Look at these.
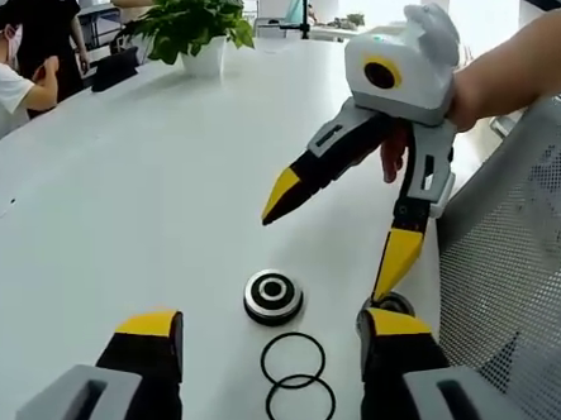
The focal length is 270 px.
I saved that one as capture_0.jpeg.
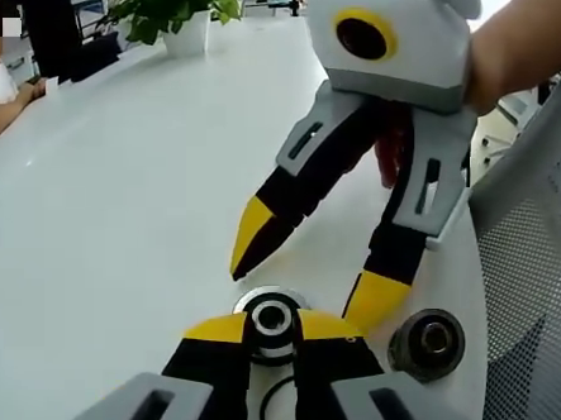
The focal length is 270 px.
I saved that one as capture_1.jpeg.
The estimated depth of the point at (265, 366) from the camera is 125mm.
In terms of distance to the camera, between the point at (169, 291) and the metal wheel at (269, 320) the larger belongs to the point at (169, 291).
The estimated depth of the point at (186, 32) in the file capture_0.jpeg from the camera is 592mm.
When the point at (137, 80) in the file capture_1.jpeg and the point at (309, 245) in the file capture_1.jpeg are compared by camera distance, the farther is the point at (137, 80) in the file capture_1.jpeg.
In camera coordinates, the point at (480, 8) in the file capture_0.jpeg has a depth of 2459mm.
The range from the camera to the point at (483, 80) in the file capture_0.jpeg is 175mm.
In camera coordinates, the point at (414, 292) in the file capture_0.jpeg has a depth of 204mm.
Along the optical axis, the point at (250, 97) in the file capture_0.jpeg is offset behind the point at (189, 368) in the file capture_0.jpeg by 407mm.
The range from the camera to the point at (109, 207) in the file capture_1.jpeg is 217mm.
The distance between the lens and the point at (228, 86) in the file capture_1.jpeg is 419mm.
